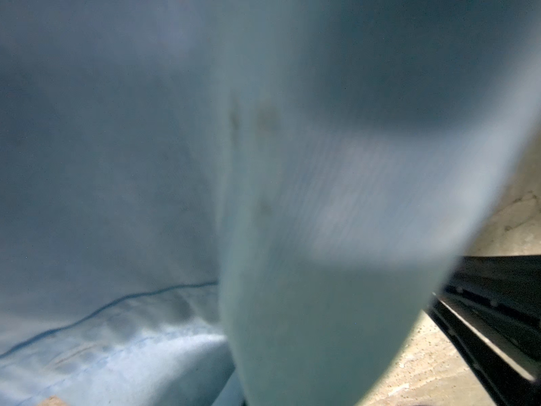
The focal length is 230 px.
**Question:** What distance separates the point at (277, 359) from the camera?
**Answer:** around 7.2 cm

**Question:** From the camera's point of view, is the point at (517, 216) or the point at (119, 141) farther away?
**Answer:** the point at (517, 216)

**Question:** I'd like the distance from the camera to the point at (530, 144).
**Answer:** around 10.8 cm

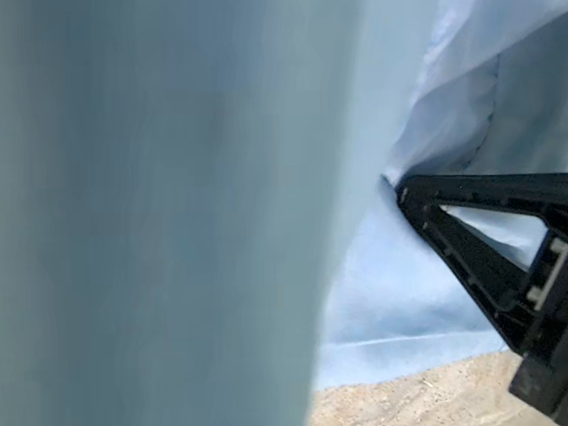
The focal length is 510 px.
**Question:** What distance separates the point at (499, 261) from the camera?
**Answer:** around 24.8 cm

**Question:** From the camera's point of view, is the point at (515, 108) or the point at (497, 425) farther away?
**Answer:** the point at (497, 425)

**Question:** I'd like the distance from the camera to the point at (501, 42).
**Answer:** around 22.8 cm

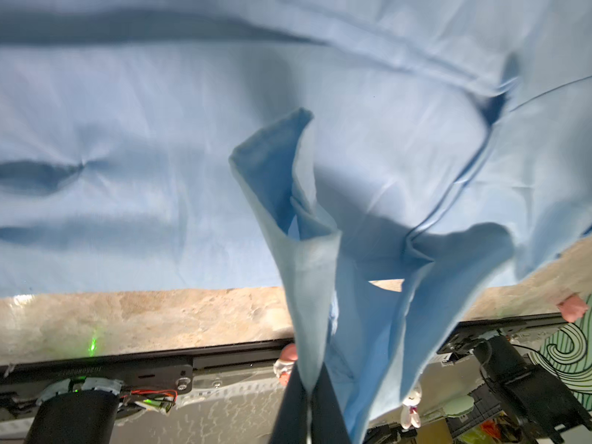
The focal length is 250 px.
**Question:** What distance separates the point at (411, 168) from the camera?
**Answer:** around 17.2 cm

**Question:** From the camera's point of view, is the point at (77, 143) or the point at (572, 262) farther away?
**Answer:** the point at (572, 262)

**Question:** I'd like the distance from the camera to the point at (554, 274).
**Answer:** around 38.6 cm

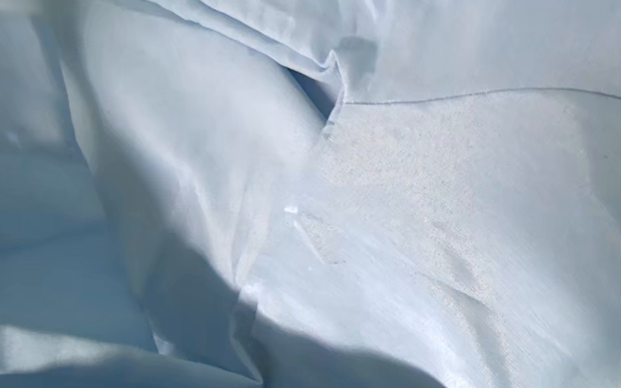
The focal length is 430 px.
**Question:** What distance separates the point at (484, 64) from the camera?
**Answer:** around 17.4 cm

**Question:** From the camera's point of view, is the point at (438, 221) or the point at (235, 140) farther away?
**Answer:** the point at (235, 140)

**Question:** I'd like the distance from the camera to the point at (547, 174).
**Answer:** around 15.5 cm

